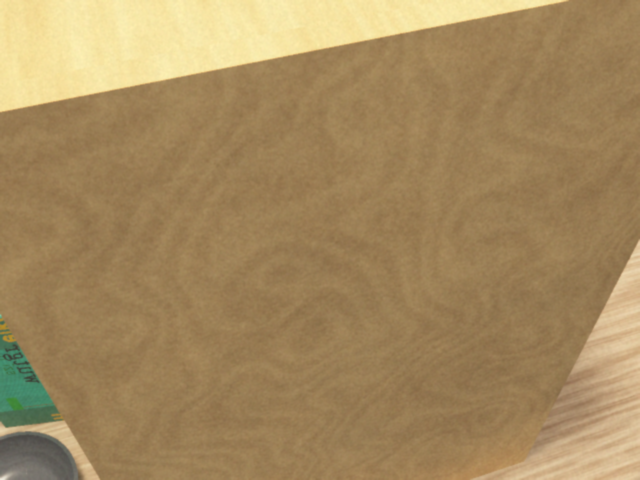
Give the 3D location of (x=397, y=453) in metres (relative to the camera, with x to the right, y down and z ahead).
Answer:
(0.051, 0.140, 0.479)

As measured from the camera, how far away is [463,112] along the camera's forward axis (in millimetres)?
257

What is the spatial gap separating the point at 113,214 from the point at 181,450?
18.3 centimetres

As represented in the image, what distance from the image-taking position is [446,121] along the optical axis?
25.8 cm

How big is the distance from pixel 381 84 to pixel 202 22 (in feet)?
0.20

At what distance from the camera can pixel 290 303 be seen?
0.31m

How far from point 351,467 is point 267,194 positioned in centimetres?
27.3

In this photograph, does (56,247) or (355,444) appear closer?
(56,247)

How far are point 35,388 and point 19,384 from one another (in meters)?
0.01

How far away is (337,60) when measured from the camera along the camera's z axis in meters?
0.22

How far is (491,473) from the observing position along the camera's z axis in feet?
1.87

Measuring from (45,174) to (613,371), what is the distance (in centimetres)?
54.5

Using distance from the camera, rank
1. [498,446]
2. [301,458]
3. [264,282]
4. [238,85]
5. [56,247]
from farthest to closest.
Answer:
[498,446] → [301,458] → [264,282] → [56,247] → [238,85]

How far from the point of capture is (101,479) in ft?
1.24

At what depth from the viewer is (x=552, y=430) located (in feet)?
1.95

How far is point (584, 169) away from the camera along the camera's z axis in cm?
30.6

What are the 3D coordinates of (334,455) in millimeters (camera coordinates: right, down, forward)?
(9, 133, 448)

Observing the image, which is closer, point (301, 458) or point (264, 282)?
point (264, 282)

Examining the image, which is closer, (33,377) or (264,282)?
(264,282)

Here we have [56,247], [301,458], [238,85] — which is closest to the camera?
[238,85]

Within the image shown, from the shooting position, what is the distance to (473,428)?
0.49m

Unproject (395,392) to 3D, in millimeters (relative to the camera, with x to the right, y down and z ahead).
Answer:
(42, 86, 409)

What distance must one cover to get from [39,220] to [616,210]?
0.824 feet
